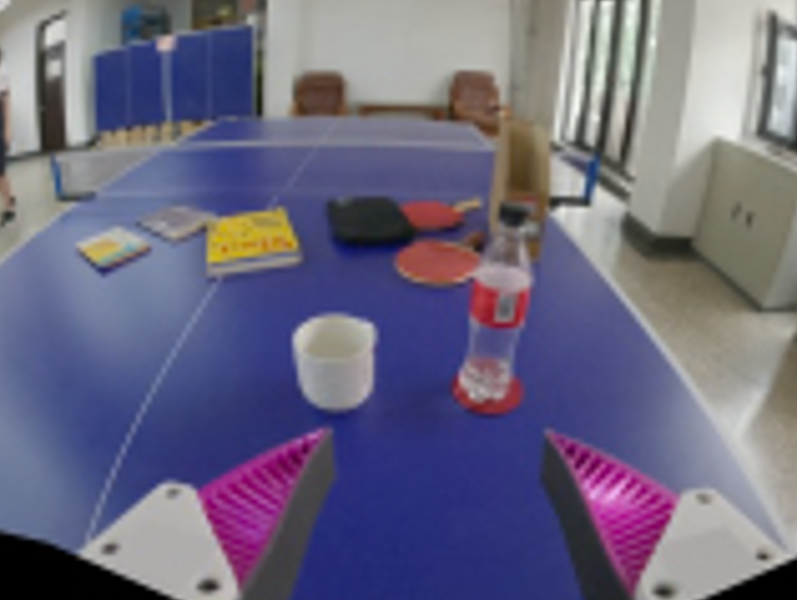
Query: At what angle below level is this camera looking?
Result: Approx. 32 deg.
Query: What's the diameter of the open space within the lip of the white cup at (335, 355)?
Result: Approx. 7.9 cm.
